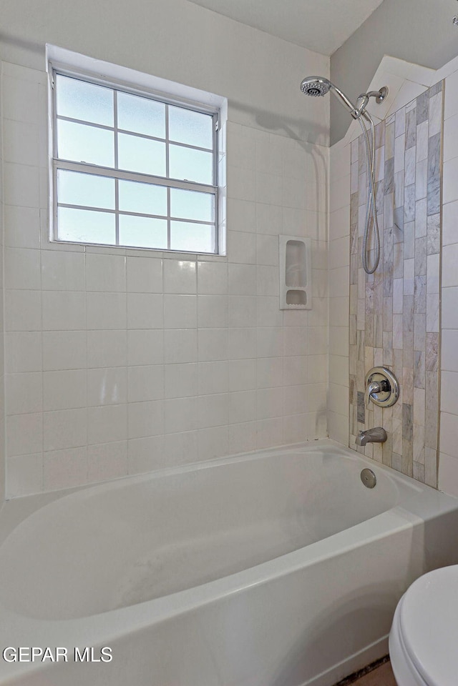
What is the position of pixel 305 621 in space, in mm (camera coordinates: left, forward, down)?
(-231, 1038, 843)

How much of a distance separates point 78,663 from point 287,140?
7.36 feet

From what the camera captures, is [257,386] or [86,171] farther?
[257,386]

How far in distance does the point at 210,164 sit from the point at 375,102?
0.87 metres

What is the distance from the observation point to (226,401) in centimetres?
180

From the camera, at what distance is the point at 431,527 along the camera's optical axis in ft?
4.14

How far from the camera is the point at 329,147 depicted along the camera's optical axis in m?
2.00

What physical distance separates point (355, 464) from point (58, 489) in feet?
4.62

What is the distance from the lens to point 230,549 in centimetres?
162

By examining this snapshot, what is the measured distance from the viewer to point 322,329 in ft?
6.71

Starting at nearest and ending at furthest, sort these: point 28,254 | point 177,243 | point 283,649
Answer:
point 283,649 < point 28,254 < point 177,243

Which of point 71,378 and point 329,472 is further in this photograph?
point 329,472

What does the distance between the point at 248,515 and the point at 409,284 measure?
1.36 m

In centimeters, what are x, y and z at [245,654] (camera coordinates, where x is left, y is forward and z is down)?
(-4, 96, 87)

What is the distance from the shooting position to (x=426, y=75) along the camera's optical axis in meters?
1.44

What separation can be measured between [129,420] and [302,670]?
43.1 inches

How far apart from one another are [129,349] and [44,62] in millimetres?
1230

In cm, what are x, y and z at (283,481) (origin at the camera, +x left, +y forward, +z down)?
(-29, 182, 74)

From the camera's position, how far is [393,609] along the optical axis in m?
1.21

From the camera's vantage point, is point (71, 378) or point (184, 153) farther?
point (184, 153)

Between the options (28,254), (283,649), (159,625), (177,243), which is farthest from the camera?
(177,243)

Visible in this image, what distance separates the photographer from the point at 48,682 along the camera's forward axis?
0.74 metres

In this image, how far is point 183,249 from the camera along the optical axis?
1.78 metres
